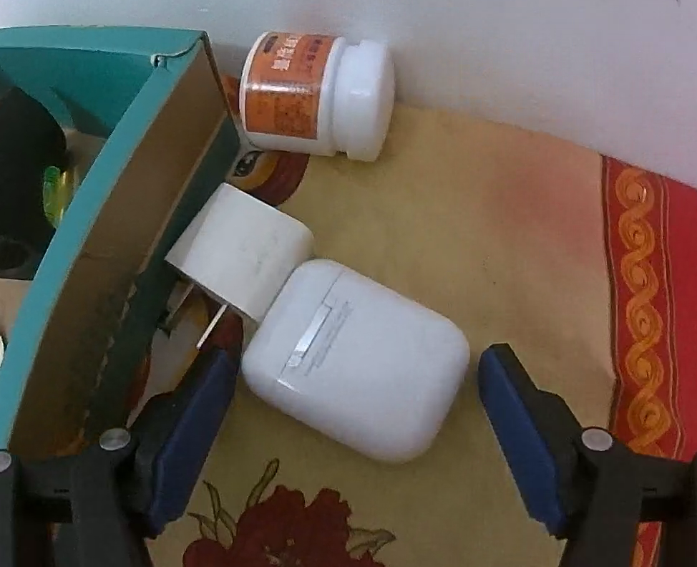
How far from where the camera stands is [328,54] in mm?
118

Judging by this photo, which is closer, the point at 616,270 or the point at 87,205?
the point at 87,205

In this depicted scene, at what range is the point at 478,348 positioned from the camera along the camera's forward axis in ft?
0.421

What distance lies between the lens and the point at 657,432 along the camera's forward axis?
11.4 centimetres

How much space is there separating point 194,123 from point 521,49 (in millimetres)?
105

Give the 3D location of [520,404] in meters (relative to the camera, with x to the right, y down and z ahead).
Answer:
(0.038, 0.028, 0.090)

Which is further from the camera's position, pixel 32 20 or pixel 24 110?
pixel 32 20

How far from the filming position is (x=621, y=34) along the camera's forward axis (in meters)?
0.097

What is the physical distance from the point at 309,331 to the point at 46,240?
0.326 ft

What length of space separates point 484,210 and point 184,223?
9.9 cm

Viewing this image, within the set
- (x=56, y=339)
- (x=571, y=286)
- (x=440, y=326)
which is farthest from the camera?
(x=571, y=286)

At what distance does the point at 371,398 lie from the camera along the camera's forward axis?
107 mm

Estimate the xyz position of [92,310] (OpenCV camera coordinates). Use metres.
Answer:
(-0.063, 0.008, 0.096)

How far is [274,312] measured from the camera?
4.50 inches

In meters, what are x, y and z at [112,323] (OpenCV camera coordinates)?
(-0.063, 0.012, 0.106)

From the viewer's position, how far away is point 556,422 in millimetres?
82

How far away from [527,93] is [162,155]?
12.1 centimetres

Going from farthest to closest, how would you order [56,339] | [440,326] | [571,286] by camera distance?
[571,286] → [440,326] → [56,339]

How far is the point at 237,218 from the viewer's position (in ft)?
0.404

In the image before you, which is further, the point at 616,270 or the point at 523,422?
the point at 616,270

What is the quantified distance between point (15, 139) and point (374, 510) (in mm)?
165

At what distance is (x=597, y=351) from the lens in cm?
12.5

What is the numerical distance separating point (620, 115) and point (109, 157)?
16.2 cm
